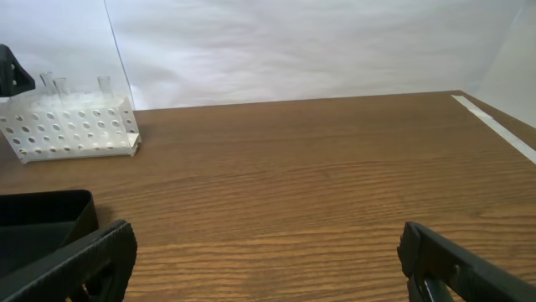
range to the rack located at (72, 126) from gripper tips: 44.7 centimeters
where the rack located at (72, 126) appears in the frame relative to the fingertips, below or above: above
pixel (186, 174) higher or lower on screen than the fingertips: higher
